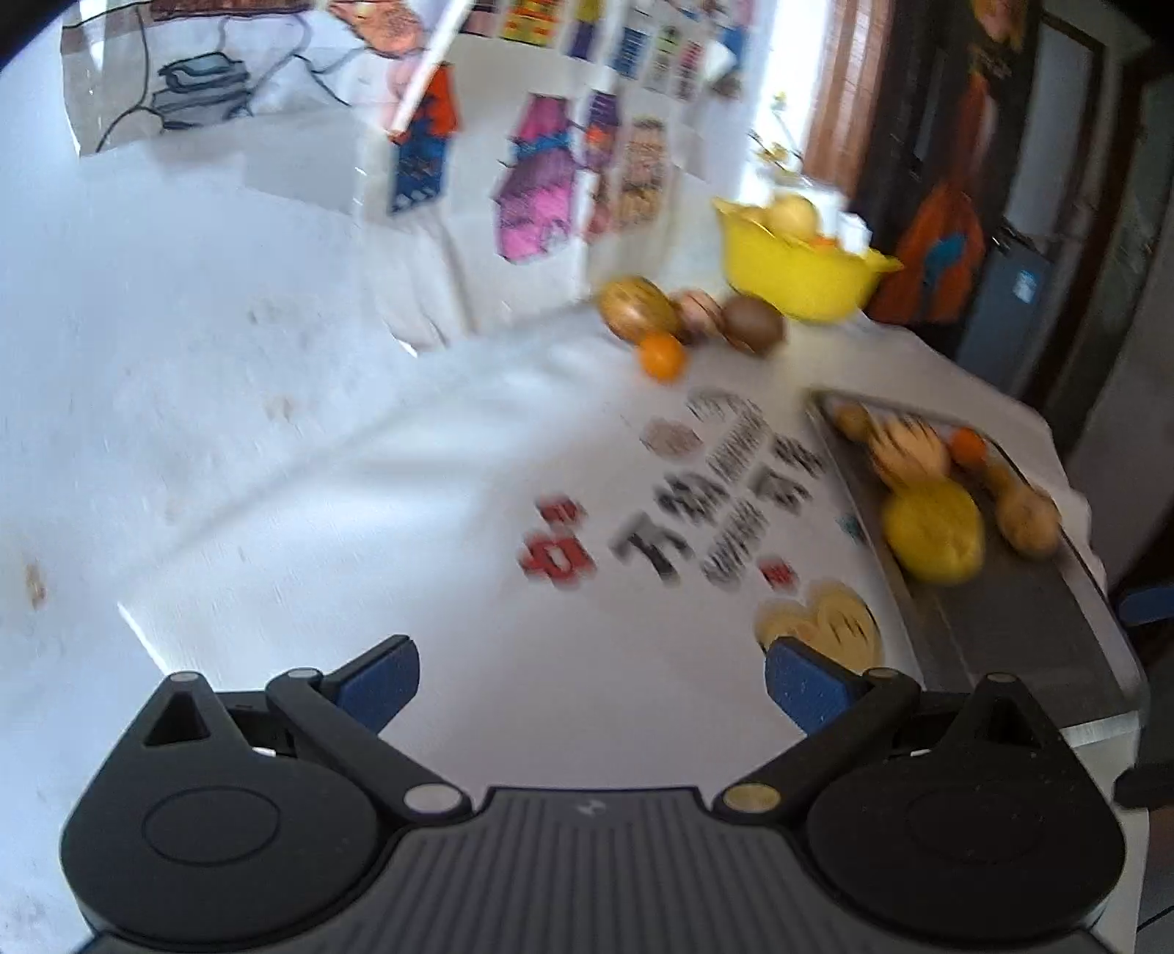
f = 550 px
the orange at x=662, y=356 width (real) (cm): 3.7
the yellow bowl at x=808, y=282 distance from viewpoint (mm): 487
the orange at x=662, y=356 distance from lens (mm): 365
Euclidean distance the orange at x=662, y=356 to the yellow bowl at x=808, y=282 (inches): 9.6
